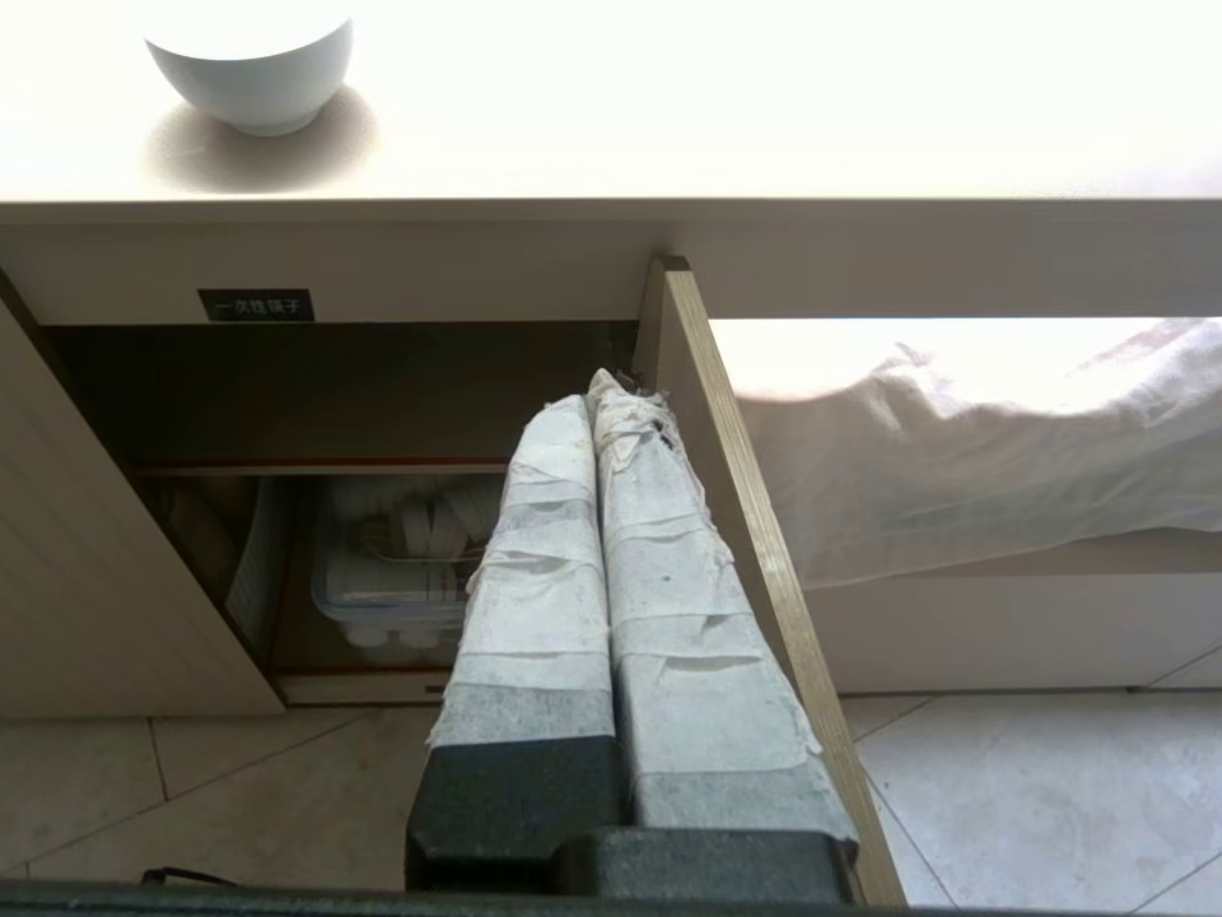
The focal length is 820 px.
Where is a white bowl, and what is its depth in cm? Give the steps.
Location: (281, 55)
Opposite edges: (159, 68), (346, 68)
Size in the image = 346 - 159 = 187 px
Actual size ~ 9.3 cm
Depth = focal length * actual size / size in the image = 820 * 9.3 / 187 = 40.8 cm
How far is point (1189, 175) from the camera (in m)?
0.456
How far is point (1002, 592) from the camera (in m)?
0.931
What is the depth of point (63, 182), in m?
0.427
